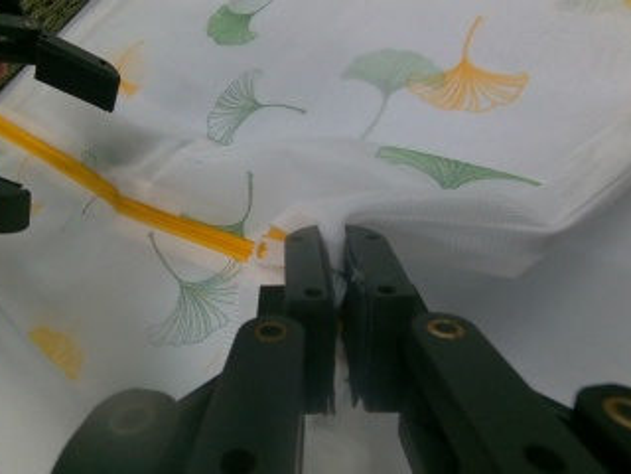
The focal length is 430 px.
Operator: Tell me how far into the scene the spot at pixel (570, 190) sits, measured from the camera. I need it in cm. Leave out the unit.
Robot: 16.5
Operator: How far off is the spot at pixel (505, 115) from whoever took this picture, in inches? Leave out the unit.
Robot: 7.9
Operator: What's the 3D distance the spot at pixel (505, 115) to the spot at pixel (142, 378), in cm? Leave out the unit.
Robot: 20.4
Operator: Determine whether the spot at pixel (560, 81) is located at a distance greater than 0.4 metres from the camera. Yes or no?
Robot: No.
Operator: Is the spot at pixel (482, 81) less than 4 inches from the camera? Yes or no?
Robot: No.
